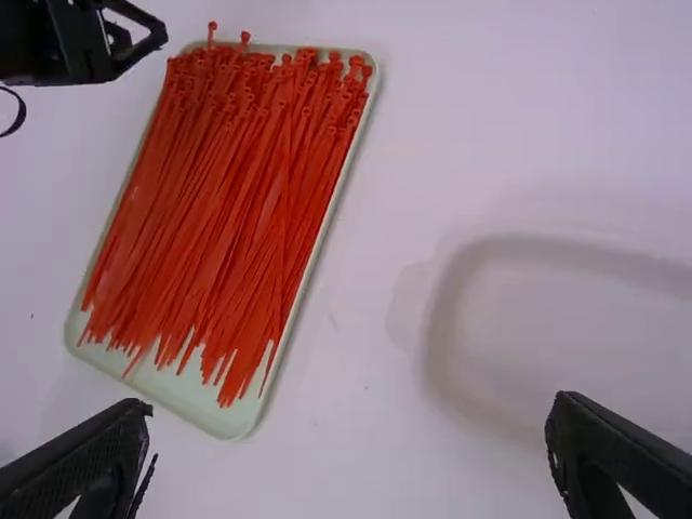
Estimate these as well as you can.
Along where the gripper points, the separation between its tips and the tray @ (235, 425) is 0.198 metres.
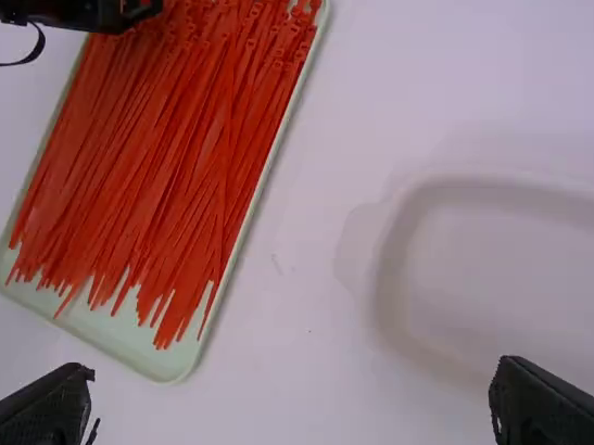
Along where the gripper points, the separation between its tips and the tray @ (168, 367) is 0.201 metres.
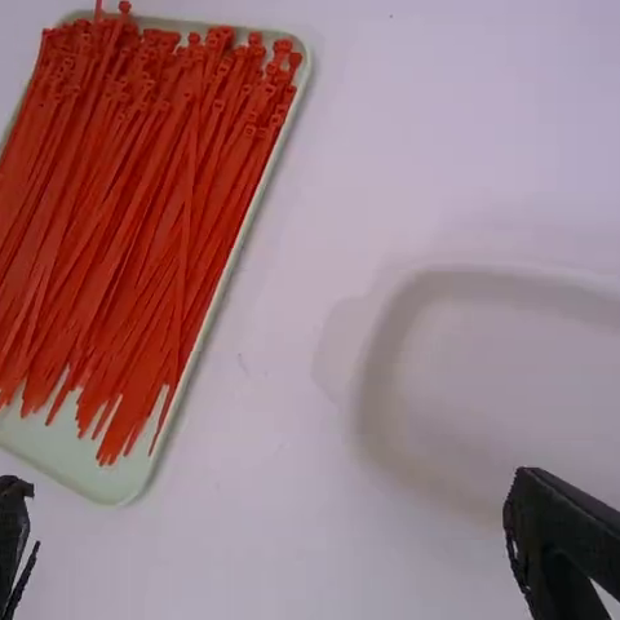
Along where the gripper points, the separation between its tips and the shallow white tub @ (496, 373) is 0.183 metres.
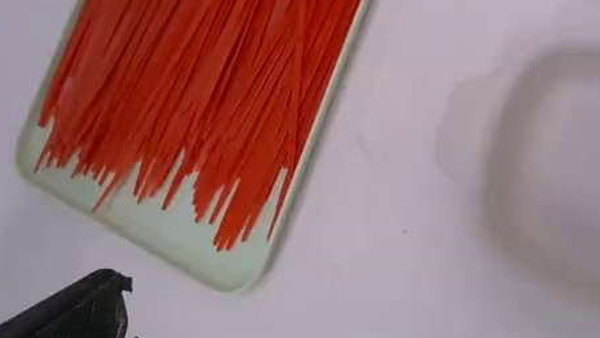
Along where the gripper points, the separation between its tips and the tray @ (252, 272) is 0.199 metres.
